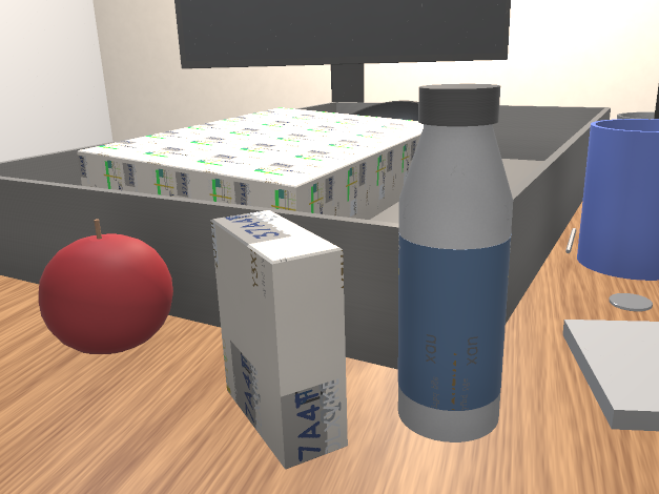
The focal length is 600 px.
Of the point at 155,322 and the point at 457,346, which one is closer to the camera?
the point at 457,346

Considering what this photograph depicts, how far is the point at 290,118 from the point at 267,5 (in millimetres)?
430

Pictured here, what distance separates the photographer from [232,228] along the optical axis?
24.9 cm

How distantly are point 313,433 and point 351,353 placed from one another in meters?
0.08

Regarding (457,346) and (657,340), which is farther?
(657,340)

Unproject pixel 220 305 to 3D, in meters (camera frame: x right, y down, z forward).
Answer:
(-0.049, 0.026, 0.275)

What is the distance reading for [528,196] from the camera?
36.1 centimetres

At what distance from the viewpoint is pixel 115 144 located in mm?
504

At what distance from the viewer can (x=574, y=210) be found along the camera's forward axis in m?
0.57

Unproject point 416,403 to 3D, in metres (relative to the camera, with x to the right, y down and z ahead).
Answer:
(0.036, 0.065, 0.250)

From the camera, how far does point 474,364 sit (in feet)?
0.78

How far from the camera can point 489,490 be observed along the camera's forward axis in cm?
22.1

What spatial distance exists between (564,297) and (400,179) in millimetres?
204

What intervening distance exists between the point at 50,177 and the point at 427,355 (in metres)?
0.41

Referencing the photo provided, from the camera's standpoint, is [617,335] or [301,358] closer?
[301,358]

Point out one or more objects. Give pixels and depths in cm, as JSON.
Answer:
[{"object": "coin", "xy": [631, 302], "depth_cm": 36.9}, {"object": "monitor", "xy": [340, 32], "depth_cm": 100.4}, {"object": "box", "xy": [267, 162], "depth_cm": 45.0}]

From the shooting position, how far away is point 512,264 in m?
0.35

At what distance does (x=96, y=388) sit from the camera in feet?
0.98
